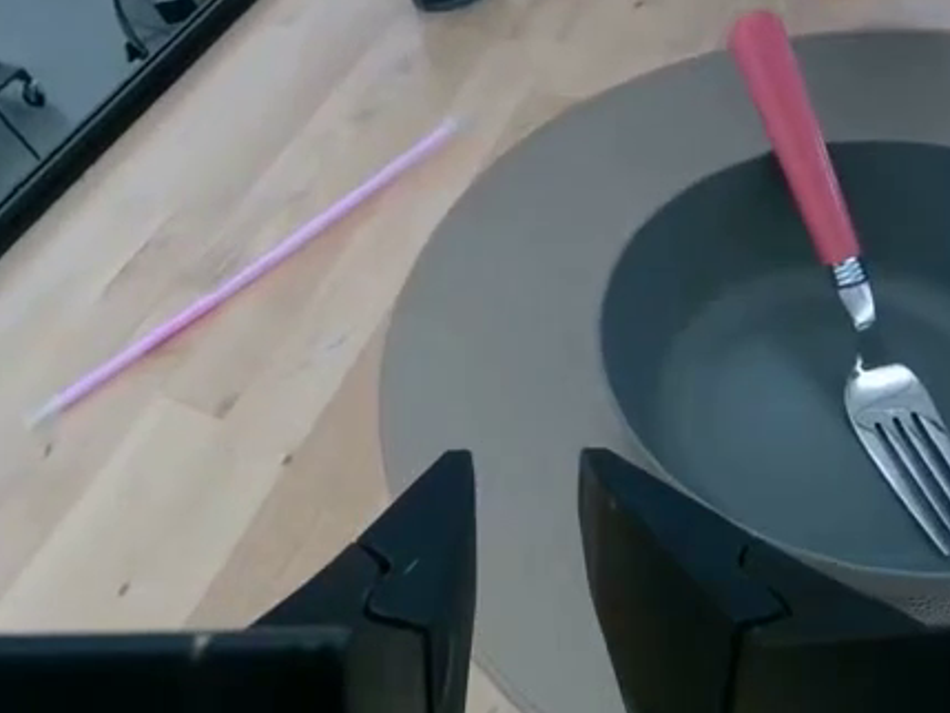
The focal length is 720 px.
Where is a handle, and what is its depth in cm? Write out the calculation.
Pixel: (760, 45)
Edges: (748, 13), (837, 261)
Span in pixels = √((837 − 748)² + (261 − 13)²) = 263 px
Physical span ≈ 9.3 cm
Distance = focal length × physical span / span in pixels = 720 × 9.3 / 263 = 25.5 cm
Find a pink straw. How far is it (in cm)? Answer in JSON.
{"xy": [430, 142], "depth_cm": 41.8}
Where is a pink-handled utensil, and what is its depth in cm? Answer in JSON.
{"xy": [893, 415], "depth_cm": 23.5}
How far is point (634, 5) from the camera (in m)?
0.447
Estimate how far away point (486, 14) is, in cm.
48.9
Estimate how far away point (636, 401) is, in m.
0.254
